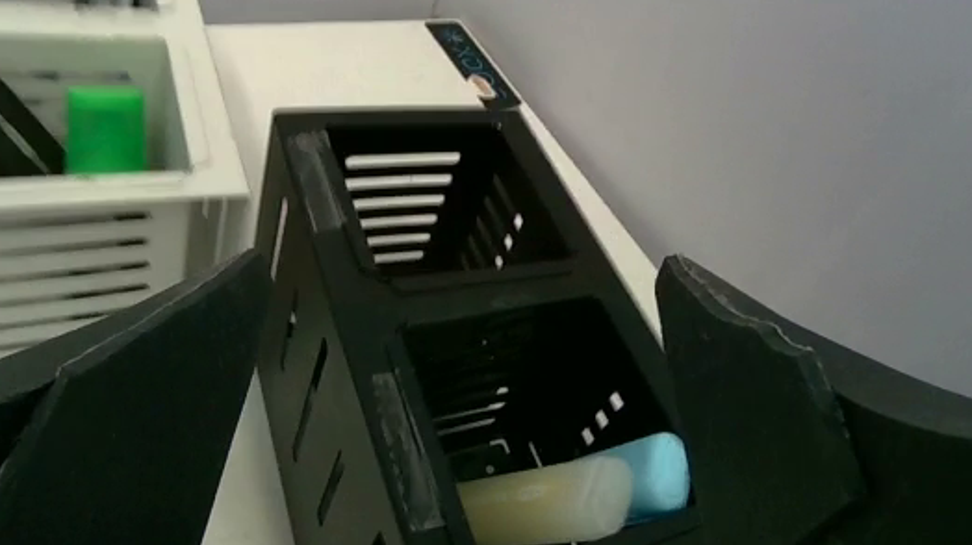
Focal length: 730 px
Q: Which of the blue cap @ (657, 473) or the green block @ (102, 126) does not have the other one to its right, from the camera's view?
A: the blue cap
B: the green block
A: A
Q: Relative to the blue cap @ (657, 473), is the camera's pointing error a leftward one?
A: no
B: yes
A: B
